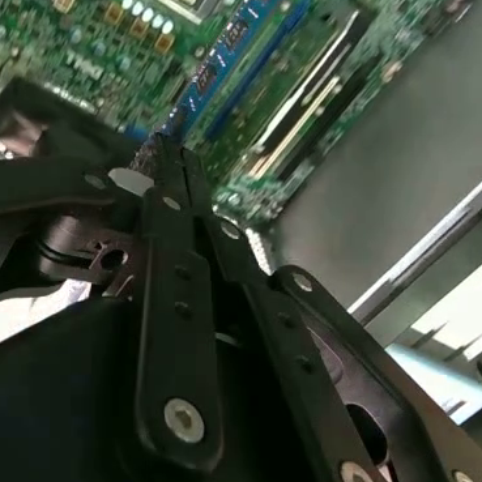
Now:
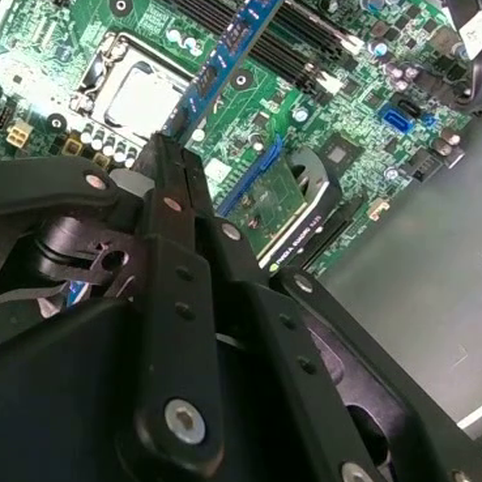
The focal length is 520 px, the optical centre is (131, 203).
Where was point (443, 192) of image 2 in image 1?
[451, 48]
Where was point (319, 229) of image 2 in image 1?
[338, 88]
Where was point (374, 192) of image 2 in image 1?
[387, 55]
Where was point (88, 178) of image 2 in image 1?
on the gripper
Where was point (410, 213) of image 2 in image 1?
[421, 69]
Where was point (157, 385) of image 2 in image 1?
on the gripper
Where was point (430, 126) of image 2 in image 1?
out of view
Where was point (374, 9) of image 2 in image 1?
out of view
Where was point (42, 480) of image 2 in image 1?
on the gripper
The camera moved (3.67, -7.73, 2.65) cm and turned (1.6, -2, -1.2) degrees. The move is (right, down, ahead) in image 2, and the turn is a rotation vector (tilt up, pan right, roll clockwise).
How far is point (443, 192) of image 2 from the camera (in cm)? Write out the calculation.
In image 1: (451, 48)
Lens distortion: too large to triangulate
Depth ≈ 27.7 cm
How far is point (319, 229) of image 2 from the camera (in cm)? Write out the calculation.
In image 1: (338, 88)
Lens distortion: small
Corrected for the turn = (338, 88) rotated by (-1.6, 2, 1.2) degrees = (360, 106)
Parallax in y = 106 - 229 = -123 px
Pixels from centre = 106 - 203 = -97 px
Depth = (focal length · move down - pixels from centre · move ahead) / parallax = (520 · (-7.73) - (-97) · 2.65) / (-123) = (-4019.6 - (-257.05)) / (-123) = -3762.55 / (-123) = 30.6 cm
